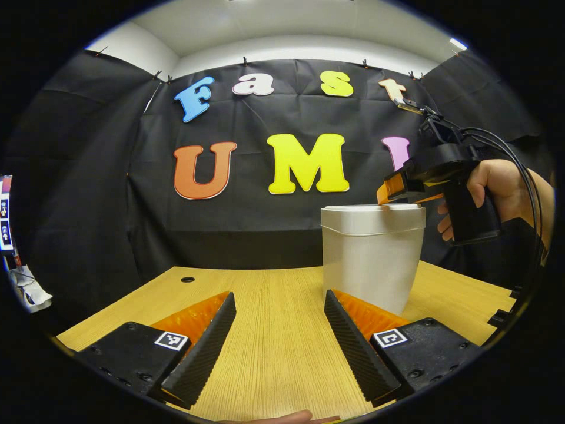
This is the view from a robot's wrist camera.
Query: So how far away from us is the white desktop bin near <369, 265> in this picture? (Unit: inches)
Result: 10 inches
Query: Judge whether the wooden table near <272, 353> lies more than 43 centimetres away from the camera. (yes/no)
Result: no
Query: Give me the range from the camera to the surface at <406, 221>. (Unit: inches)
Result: 10 inches
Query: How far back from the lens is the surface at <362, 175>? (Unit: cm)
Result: 75 centimetres
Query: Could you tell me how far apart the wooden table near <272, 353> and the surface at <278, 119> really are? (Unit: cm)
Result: 90 centimetres
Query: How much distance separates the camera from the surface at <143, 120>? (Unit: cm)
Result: 67 centimetres
